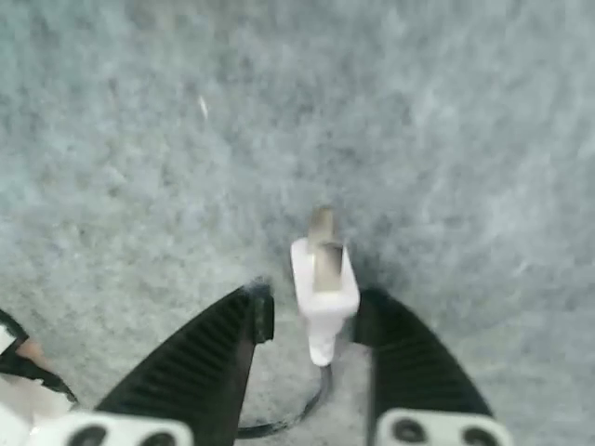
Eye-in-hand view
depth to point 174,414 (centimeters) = 8
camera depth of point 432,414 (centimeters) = 8
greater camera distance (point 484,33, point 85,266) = point 85,266
